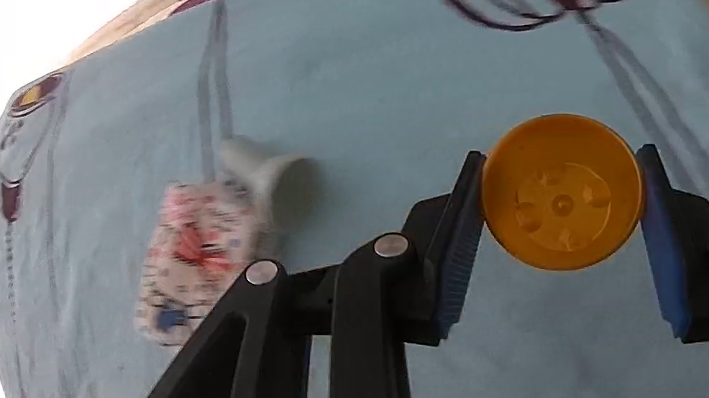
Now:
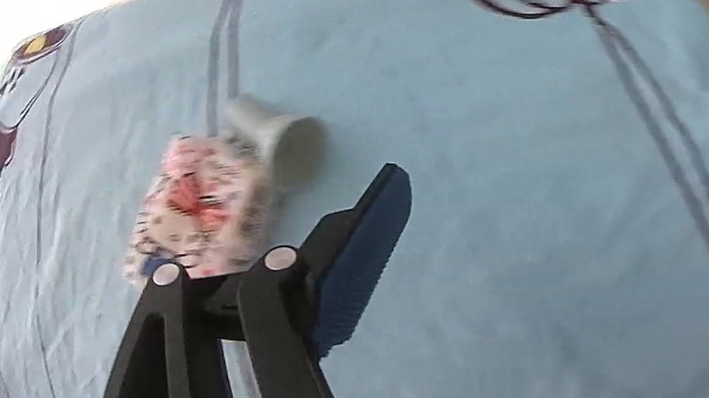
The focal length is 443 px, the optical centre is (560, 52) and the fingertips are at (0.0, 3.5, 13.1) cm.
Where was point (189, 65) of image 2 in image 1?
[181, 107]
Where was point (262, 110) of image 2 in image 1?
[256, 153]
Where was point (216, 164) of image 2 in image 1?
[215, 211]
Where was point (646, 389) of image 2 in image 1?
out of view
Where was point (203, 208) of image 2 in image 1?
[206, 257]
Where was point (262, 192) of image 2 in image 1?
[263, 238]
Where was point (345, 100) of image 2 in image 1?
[339, 135]
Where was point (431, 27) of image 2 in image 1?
[421, 49]
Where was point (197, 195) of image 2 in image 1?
[200, 244]
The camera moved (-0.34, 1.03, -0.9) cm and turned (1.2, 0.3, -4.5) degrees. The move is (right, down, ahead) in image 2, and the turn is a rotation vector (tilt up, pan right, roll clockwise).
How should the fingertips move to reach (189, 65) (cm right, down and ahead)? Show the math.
Match in image 1: (181, 107)
Lens distortion: too large to triangulate
Depth by eye ≈ 17.9 cm
Right of the camera ≈ -20.3 cm
Down from the camera ≈ 0.7 cm
From the fingertips = (right, down, depth) - fingertips = (-20.3, 0.7, 17.9) - (0.0, 3.5, 13.1) = (-20.3, -2.8, 4.8) cm
Between the fingers? no
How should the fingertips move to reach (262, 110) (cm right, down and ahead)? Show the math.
Match in image 1: (256, 153)
Lens distortion: too large to triangulate
Depth by eye ≈ 15.9 cm
Right of the camera ≈ -12.9 cm
Down from the camera ≈ 2.5 cm
From the fingertips = (right, down, depth) - fingertips = (-12.9, 2.5, 15.9) - (0.0, 3.5, 13.1) = (-12.9, -1.0, 2.8) cm
Between the fingers? no
